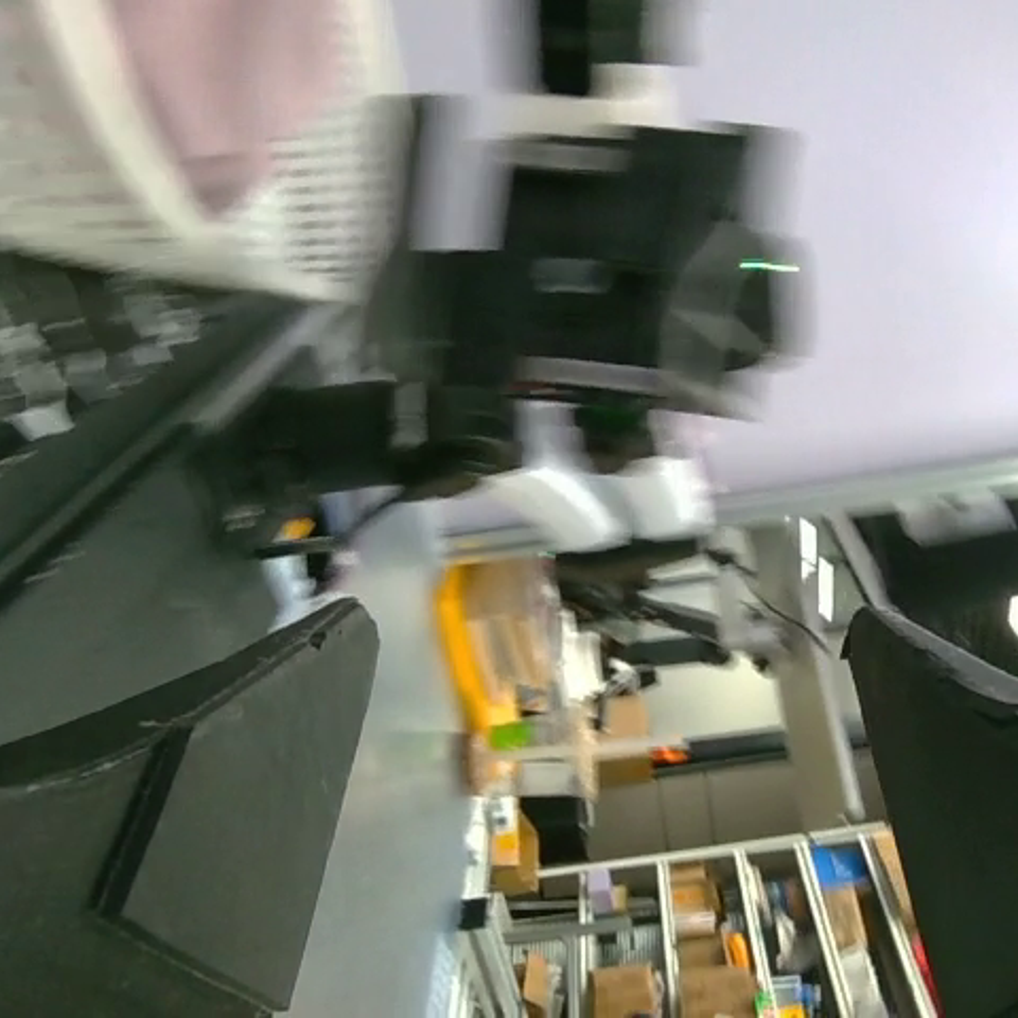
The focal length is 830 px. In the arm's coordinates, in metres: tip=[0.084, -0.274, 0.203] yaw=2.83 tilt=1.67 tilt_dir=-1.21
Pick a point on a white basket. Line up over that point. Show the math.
White basket: at (60, 170)
Spot straight below the gripper: left of the image
Error right in the image ~ -0.121 m (measured in the arm's xy plane; from this camera angle, the point appears right of the landing spot)
Error up in the image ~ 0.105 m
Image right, in the arm's axes = (cos(yaw), sin(yaw)) = (cos(2.83), sin(2.83)) = (-0.952, 0.307)
Image up, in the arm's axes = (-sin(yaw), cos(yaw)) = (-0.307, -0.952)
Move = error right * image right + error up * image up = -0.121 * (-0.952, 0.307) + 0.105 * (-0.307, -0.952) = (0.083, -0.137) m
New position = tip + move = (0.084, -0.274) + (0.083, -0.137) = (0.167, -0.411) m
Length of the move = sqrt(0.083**2 + (-0.137)**2) = 0.160 m
Already lined up (within 0.02 m)? 0.160 >= 0.02, so no
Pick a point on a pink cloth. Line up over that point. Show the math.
Pink cloth: at (234, 75)
Spot straight below the gripper: left of the image
Error right in the image ~ -0.185 m (measured in the arm's xy plane; from this camera angle, the point appears right of the landing spot)
Error up in the image ~ 0.228 m
Image right, in the arm's axes = (cos(yaw), sin(yaw)) = (cos(2.83), sin(2.83)) = (-0.952, 0.307)
Image up, in the arm's axes = (-sin(yaw), cos(yaw)) = (-0.307, -0.952)
Move = error right * image right + error up * image up = -0.185 * (-0.952, 0.307) + 0.228 * (-0.307, -0.952) = (0.106, -0.274) m
New position = tip + move = (0.084, -0.274) + (0.106, -0.274) = (0.190, -0.548) m
Length of the move = sqrt(0.106**2 + (-0.274)**2) = 0.294 m
Already lined up (within 0.02 m)? 0.294 >= 0.02, so no
